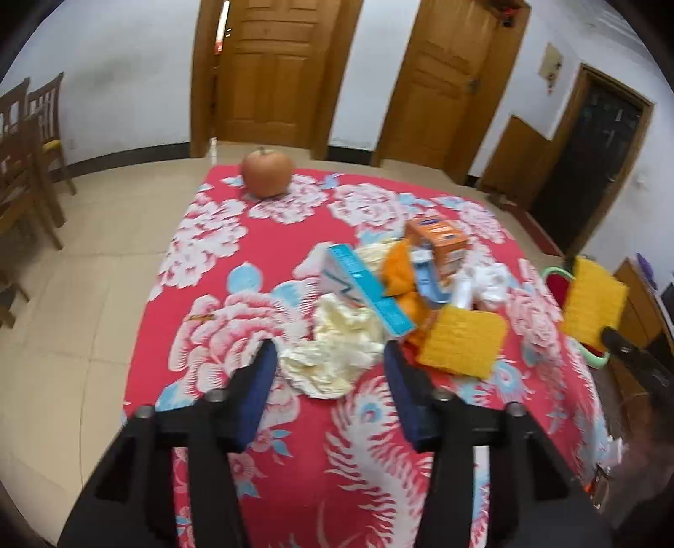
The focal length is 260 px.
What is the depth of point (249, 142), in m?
1.768
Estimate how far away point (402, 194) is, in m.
0.415
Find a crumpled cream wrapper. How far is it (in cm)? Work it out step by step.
Position in the image: (337, 350)
Edges: (303, 393), (364, 307)
Apparent span = sqrt((364 - 303)**2 + (393 - 307)**2) = 105 px
Real span ~ 7.3 cm
Distance = focal length * real span / apparent span = 260 * 7.3 / 105 = 18.1 cm
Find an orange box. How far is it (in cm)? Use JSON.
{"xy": [438, 245], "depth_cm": 20.7}
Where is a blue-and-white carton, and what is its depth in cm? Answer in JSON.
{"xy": [362, 291], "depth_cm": 17.9}
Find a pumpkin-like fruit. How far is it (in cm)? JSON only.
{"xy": [266, 173], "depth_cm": 28.8}
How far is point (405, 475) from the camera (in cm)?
13.8
